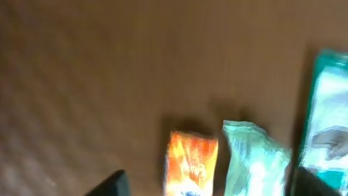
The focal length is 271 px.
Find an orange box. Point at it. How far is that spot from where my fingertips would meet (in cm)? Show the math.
Where the fingertips would meet: pixel (210, 183), depth ≈ 9.5 cm
Orange box: pixel (191, 169), depth ≈ 28.6 cm
Ahead = object depth - fingertip depth = 28.6 - 9.5 = 19.1 cm
Right of the fingertips ≈ -2.2 cm
Down from the fingertips ≈ 5.2 cm
Total distance = sqrt(ahead^2 + right^2 + down^2) = sqrt(19.1^2 + (-2.2)^2 + 5.2^2) = 19.9 cm
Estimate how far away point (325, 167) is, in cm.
30.2
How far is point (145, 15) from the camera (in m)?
0.305
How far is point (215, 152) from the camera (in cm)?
28.5
